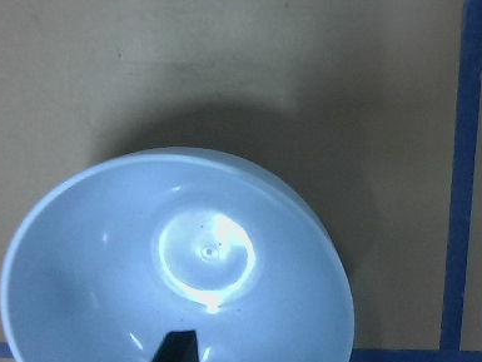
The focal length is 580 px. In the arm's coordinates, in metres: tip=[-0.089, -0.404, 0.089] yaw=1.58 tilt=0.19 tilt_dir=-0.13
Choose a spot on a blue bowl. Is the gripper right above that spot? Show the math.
Blue bowl: pixel (157, 242)
Going straight down, the gripper lands at: (361, 200)
Gap right in the image ≈ -0.090 m
Gap up in the image ≈ -0.019 m
Image right, in the arm's axes = (cos(yaw), sin(yaw)) = (cos(1.58), sin(1.58)) = (-0.009, 1.000)
Image up, in the arm's axes = (-sin(yaw), cos(yaw)) = (-1.000, -0.009)
Move = gap right × image right + gap up × image up = -0.090 × (-0.009, 1.000) + (-0.019) × (-1.000, -0.009) = (0.020, -0.090) m
New position = tip + move = (-0.089, -0.404) + (0.020, -0.090) = (-0.069, -0.494) m
Distance to move = √(0.020² + (-0.090)²) = 0.092 m
Lined up (within 0.02 m)? 0.092 ≥ 0.02, so no
